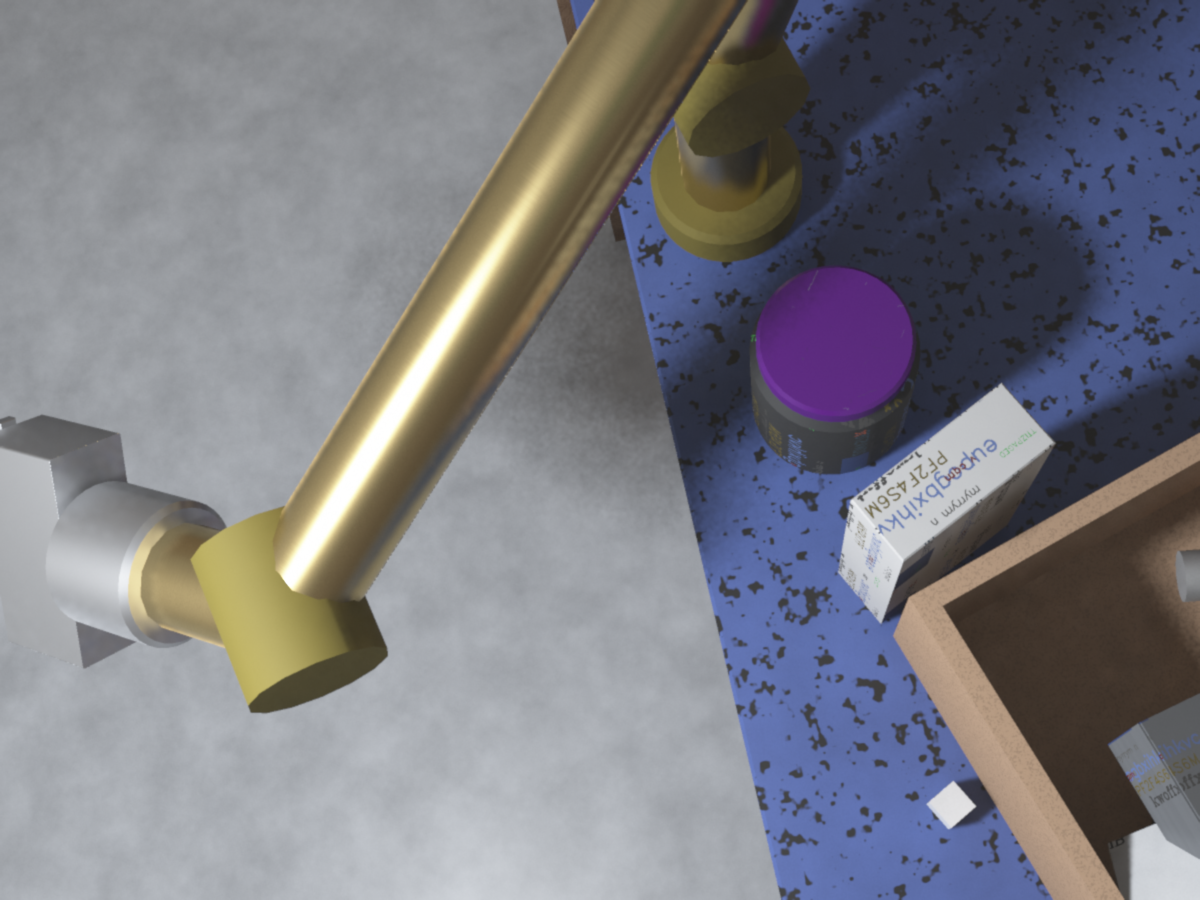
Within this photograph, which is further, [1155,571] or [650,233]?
[650,233]

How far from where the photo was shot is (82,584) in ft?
2.588

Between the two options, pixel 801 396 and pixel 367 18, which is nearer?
pixel 801 396

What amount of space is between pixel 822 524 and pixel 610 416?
82.1 centimetres

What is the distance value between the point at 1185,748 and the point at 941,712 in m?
0.164

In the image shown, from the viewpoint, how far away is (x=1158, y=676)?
90.9 centimetres

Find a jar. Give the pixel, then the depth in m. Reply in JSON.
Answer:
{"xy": [833, 369], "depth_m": 0.857}

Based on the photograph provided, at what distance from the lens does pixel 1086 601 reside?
36.34 inches

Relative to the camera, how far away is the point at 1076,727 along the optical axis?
90.6cm

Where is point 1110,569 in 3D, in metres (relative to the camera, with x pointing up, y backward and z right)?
(-0.065, -0.926, 0.280)

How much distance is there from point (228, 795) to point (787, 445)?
0.974m

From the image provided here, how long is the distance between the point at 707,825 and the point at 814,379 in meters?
0.882

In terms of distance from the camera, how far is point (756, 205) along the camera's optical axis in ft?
3.179

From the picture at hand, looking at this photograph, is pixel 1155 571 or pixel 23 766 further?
pixel 23 766

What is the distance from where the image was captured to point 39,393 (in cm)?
183.4

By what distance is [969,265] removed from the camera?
3.226 feet

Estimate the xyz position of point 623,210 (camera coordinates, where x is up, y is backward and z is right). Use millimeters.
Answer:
(144, -1014, 14)

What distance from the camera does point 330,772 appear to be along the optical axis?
1693 millimetres
